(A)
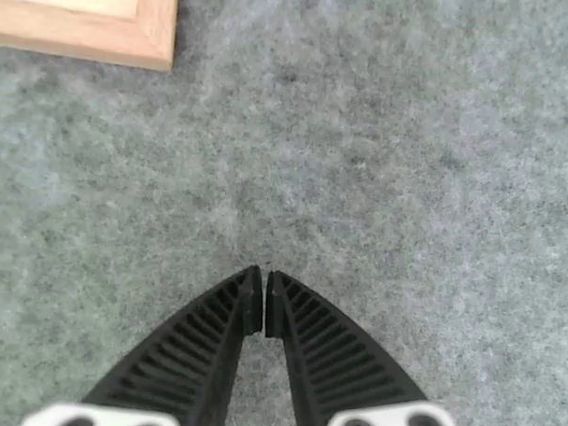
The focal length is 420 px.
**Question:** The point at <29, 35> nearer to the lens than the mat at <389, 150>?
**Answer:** Yes

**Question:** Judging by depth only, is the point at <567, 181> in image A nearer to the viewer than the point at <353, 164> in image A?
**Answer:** No

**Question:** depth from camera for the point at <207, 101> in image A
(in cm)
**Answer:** 13.1

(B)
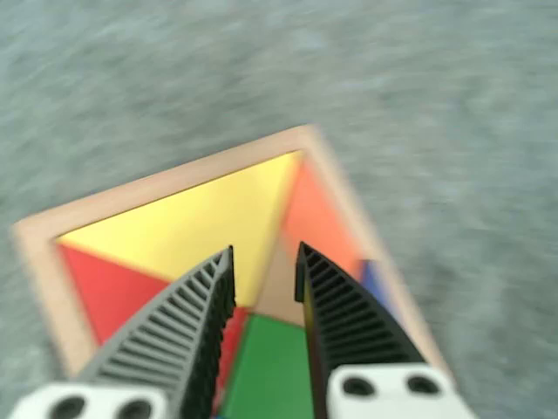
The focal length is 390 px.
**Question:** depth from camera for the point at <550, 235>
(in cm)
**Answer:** 19.6

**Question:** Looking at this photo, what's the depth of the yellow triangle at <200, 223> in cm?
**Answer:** 15.0

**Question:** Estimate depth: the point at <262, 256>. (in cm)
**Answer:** 15.1

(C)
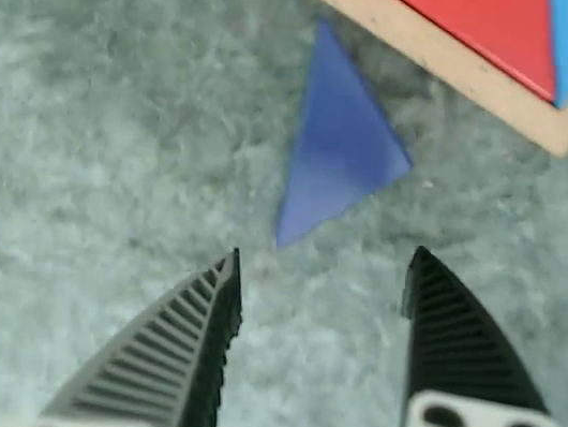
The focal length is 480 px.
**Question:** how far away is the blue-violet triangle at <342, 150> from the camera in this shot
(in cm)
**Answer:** 14.1

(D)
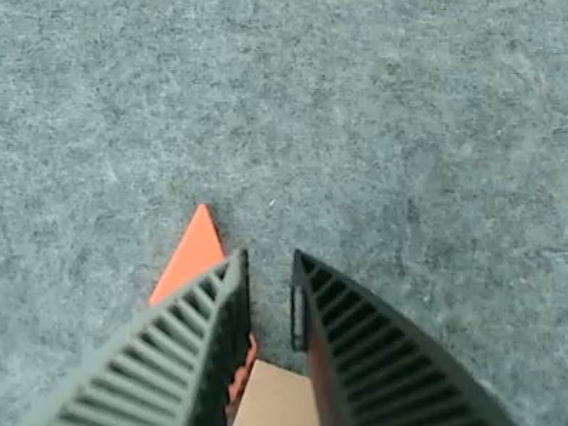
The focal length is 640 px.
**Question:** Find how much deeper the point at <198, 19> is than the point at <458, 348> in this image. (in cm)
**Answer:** 3.7

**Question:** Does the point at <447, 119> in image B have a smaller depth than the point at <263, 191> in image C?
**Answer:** No

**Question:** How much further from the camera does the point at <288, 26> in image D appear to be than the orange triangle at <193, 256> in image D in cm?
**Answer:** 4.1

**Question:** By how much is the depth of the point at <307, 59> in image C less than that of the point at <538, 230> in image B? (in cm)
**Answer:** 6.0

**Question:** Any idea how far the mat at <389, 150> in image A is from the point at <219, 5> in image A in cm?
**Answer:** 7.2

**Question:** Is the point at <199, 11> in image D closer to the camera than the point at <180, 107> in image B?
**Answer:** No

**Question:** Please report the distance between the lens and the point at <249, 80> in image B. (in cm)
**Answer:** 18.6

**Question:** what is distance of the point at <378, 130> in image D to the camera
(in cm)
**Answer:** 22.0

